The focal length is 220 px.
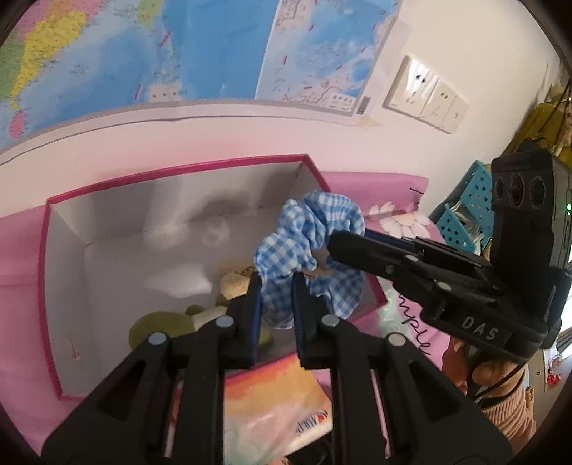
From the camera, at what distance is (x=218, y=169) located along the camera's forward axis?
0.198m

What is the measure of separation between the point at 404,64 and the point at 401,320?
1.149 ft

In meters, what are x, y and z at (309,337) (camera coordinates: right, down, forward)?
(0.012, 0.041, 0.072)

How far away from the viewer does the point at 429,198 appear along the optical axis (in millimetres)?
586

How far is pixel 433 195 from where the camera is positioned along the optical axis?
576 millimetres

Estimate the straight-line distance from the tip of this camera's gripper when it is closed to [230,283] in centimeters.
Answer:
8.0

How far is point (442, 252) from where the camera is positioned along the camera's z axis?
0.397 feet

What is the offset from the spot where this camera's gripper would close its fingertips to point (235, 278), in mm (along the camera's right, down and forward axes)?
(-39, 16, 69)

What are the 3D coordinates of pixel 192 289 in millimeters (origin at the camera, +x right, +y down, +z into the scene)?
(-91, 70, 218)

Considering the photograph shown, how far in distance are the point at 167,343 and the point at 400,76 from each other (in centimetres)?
34.2

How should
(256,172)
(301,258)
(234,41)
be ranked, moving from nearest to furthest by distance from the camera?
1. (301,258)
2. (234,41)
3. (256,172)

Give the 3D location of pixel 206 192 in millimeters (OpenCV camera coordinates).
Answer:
(-73, -34, 220)

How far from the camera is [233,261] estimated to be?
0.246 m

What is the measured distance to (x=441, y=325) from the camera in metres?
0.069

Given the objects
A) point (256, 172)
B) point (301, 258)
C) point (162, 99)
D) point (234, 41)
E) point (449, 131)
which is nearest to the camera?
point (301, 258)

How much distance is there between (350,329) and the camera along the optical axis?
0.238ft

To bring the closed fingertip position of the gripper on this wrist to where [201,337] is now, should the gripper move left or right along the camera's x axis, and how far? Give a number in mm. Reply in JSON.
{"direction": "left", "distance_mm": 27}

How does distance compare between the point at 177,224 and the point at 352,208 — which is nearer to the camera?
the point at 352,208

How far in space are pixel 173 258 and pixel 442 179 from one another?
0.689 m

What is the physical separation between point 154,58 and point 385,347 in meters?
0.241

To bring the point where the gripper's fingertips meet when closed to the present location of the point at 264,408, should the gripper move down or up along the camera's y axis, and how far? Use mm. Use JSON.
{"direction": "down", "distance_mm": 108}

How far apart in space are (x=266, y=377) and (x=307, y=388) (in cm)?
3.6

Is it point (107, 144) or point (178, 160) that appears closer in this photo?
point (107, 144)

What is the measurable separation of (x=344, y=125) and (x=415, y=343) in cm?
32.4

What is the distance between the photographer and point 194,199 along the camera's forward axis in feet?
0.717

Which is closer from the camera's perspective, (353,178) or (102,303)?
(102,303)

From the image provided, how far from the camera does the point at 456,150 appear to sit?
40.0 cm
